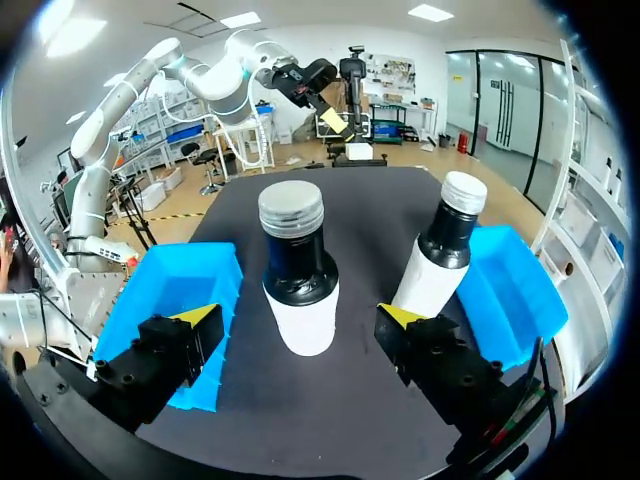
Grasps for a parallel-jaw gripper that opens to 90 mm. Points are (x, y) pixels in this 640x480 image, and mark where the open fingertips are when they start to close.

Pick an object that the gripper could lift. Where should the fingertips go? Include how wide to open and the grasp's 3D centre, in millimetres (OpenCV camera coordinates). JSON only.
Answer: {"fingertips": [[249, 247], [341, 234]], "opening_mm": 60, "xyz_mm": [-8, 5, 136]}

